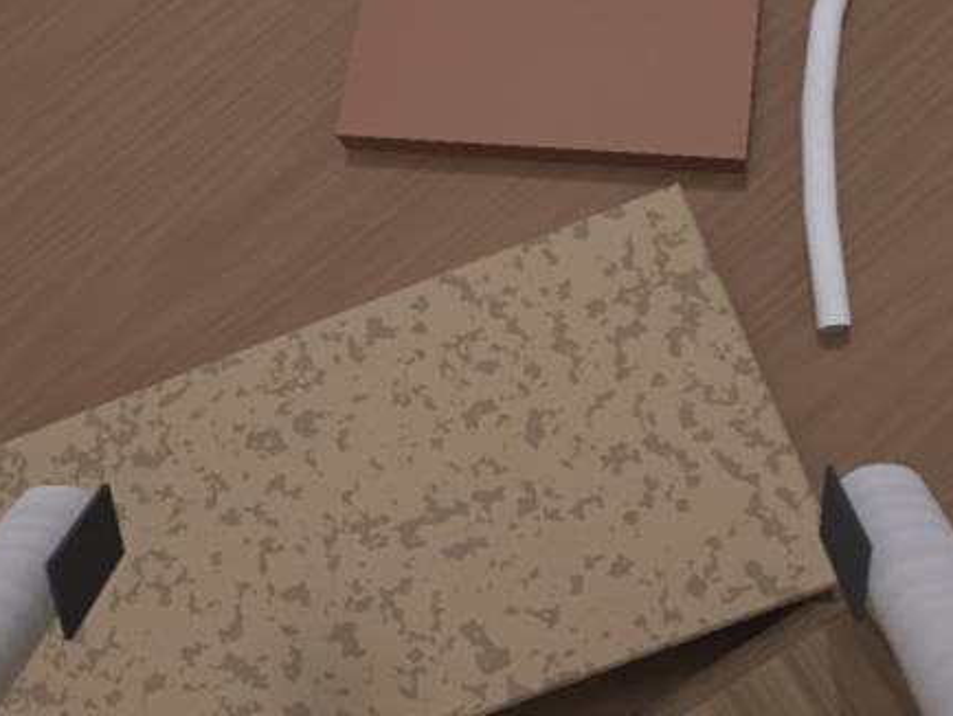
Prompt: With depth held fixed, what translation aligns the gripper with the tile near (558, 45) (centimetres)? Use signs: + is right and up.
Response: [1.2, 3.4]

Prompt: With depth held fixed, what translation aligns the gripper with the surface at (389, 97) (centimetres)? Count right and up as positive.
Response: [-2.3, 2.4]

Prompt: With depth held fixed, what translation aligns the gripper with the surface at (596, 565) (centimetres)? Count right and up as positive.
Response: [1.7, -3.6]

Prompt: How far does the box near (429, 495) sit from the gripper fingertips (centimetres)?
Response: 5.7

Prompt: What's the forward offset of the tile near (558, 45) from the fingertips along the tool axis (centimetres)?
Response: 11.7

